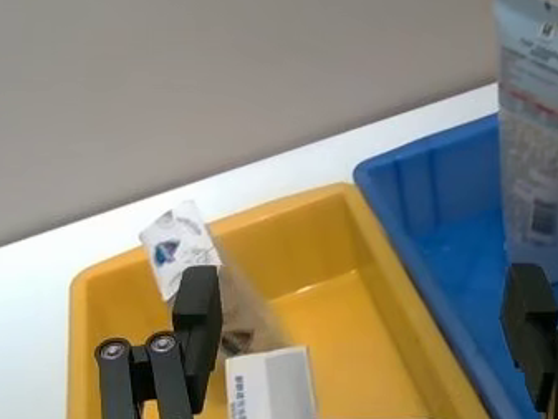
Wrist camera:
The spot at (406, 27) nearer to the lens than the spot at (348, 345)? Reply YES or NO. NO
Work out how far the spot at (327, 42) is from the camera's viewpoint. 18.7 inches
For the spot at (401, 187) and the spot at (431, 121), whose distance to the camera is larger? The spot at (431, 121)
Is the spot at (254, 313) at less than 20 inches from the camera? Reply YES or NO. YES
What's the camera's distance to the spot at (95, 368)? 14.0 inches
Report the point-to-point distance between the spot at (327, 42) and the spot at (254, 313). 8.9 inches
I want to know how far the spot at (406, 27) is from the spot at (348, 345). 9.5 inches
